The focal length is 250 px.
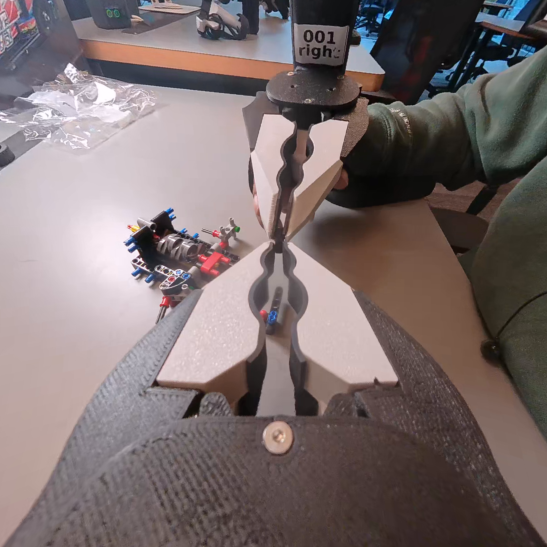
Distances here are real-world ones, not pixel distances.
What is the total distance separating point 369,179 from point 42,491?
16.04 inches

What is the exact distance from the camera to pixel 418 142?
300mm

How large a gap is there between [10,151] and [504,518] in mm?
531

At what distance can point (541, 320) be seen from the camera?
0.182 metres

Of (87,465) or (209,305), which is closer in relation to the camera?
(87,465)

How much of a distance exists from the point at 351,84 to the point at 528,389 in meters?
0.266

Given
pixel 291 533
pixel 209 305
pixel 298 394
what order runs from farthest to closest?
pixel 298 394
pixel 209 305
pixel 291 533

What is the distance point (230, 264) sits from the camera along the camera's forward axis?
0.239 meters

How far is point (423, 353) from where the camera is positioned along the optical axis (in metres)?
0.072

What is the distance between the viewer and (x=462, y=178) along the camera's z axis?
13.25 inches

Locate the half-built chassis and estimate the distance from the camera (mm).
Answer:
[179,253], 222 mm

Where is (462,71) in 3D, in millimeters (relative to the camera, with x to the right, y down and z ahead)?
(2527, -2693, 3189)

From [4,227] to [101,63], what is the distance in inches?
19.93

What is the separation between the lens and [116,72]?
1.814 ft

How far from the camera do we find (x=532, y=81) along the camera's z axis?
0.234 m

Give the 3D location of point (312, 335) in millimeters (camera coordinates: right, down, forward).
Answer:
(12, 19, 77)

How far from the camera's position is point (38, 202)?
0.951 feet

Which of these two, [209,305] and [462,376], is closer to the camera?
[209,305]
